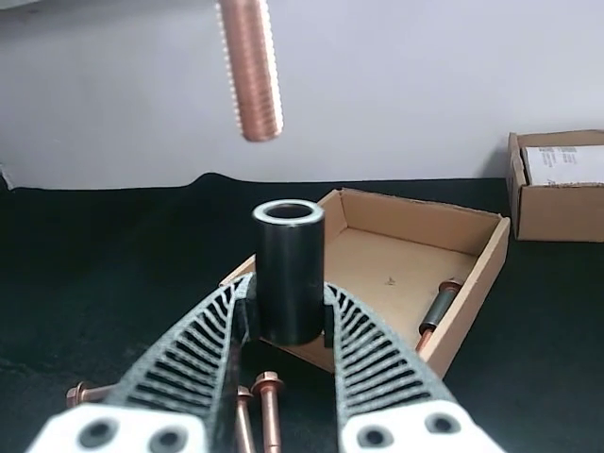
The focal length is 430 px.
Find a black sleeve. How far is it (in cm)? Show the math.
Location: (288, 274)
Opposite edges: (288, 199), (288, 345)
Size in the image = 345 - 199 = 146 px
Actual size ~ 4.2 cm
Depth = focal length * actual size / size in the image = 430 * 4.2 / 146 = 12.4 cm
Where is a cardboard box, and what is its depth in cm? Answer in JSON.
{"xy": [416, 245], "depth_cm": 37.0}
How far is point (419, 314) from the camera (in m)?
0.30
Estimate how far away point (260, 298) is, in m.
0.12
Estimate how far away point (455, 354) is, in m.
0.27
